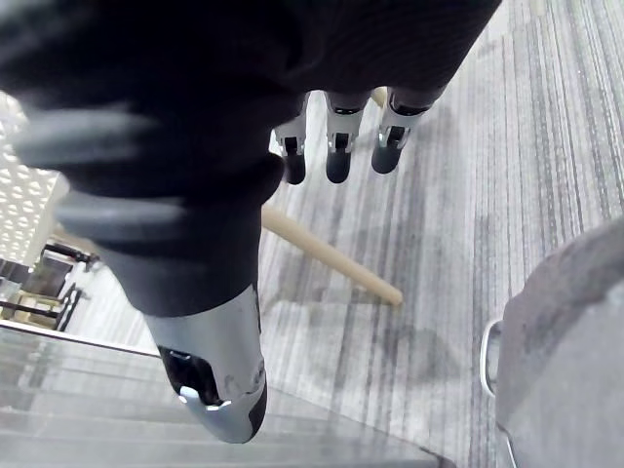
how far is the pale wooden bar near (331, 257) from the point at (437, 138) in real life
(A) 32.8 centimeters (B) 15.1 centimeters (C) 154.2 centimeters (D) 71.1 centimeters
Answer: (A)
Estimate how far from the lens the pale wooden bar near (331, 257) is.
(A) 19.8 centimeters (B) 38.8 centimeters
Answer: (B)
The point at (407, 81) vs the point at (437, 138), which is nearer the lens?
(A) the point at (437, 138) (B) the point at (407, 81)
Answer: (B)
